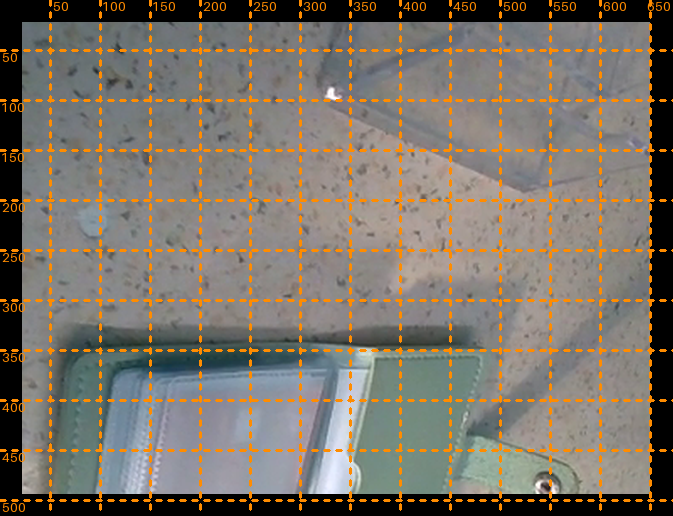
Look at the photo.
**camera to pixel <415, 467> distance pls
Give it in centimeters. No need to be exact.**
24 centimetres.

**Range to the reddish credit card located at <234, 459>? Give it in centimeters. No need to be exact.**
18 centimetres.

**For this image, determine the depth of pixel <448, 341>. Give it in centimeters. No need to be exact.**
25 centimetres.

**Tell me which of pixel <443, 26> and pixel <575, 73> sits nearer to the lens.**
Pixel <443, 26>.

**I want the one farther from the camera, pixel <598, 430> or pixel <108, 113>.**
Pixel <598, 430>.

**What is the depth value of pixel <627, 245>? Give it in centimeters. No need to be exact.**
31 centimetres.

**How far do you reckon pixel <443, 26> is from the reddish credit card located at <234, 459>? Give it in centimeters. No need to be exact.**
14 centimetres.

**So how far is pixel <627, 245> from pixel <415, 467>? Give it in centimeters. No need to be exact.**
15 centimetres.

